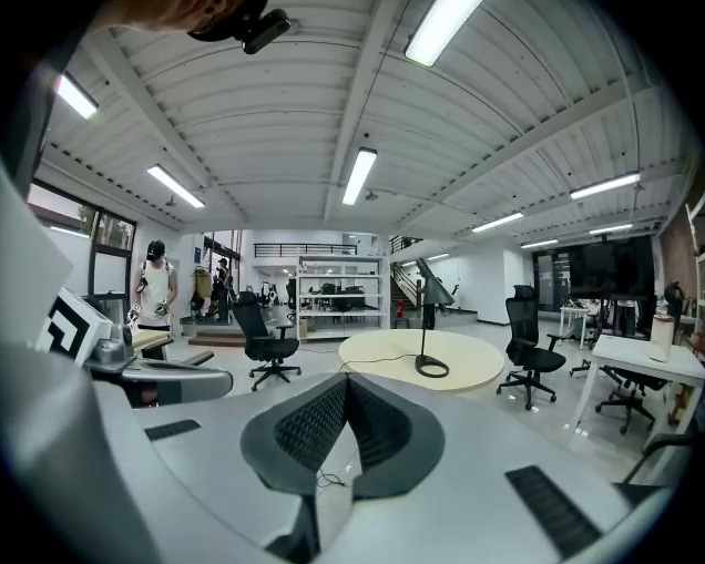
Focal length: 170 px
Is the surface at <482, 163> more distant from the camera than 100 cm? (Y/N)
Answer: Y.
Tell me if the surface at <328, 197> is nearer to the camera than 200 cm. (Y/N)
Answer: N.
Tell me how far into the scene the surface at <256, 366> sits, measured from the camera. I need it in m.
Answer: Approximately 2.296 m.
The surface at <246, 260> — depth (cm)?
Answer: 679.4 cm, roughly.
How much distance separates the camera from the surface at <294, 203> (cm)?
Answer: About 340.6 cm.
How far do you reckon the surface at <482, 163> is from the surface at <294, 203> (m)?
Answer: My estimate is 3.532 m.
